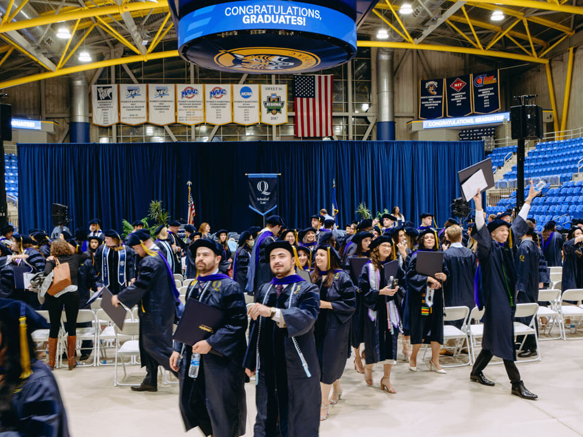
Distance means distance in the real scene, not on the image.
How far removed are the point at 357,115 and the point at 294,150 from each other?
8025 millimetres

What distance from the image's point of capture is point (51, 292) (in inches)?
225

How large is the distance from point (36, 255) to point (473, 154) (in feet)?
56.4

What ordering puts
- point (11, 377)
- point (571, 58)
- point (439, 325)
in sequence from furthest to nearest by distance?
1. point (571, 58)
2. point (439, 325)
3. point (11, 377)

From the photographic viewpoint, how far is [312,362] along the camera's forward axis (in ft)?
11.1

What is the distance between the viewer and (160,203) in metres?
18.1

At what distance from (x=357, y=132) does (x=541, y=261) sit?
62.8 feet

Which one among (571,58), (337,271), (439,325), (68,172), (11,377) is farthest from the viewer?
(571,58)

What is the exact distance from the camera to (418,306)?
226 inches

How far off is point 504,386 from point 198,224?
1436cm

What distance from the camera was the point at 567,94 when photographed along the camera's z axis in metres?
23.4

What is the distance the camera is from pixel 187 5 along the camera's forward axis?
7.23m

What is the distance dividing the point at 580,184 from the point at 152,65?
18.3m

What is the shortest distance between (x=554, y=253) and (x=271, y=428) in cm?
772

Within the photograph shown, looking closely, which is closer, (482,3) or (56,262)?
(56,262)

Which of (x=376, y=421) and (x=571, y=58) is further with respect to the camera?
(x=571, y=58)

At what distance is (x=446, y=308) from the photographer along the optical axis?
20.1 feet

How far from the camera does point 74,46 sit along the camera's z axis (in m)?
21.9

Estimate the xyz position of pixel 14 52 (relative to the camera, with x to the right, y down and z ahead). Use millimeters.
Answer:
(-12317, -7384, 22635)

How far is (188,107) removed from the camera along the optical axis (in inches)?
937

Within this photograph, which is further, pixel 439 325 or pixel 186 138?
pixel 186 138

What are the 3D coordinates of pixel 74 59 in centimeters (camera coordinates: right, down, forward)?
(-917, -671, 2166)

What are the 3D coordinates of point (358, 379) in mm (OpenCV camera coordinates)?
(717, 1727, 5693)
